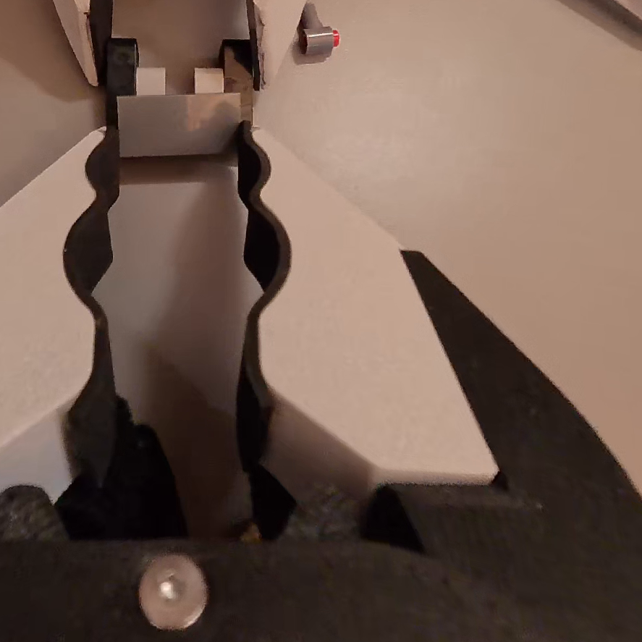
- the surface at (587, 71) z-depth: 7.4 inches
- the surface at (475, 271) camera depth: 6.8 inches
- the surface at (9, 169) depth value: 5.5 inches
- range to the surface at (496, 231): 6.9 inches
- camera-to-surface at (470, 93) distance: 7.0 inches
